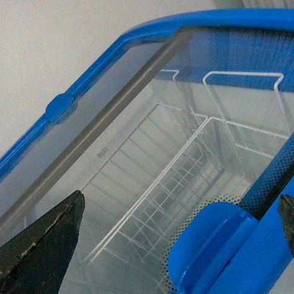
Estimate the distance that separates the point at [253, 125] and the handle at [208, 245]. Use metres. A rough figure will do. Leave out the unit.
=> 0.28
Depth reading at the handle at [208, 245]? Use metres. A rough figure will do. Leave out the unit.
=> 0.16
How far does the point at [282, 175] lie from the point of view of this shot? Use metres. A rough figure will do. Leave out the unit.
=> 0.19
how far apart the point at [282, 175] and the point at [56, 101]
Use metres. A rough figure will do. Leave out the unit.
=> 0.53
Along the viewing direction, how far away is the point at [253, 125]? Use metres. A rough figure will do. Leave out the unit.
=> 0.39
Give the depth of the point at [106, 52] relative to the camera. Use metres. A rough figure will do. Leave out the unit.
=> 0.63
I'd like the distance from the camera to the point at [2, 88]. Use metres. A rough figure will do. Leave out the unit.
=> 0.59
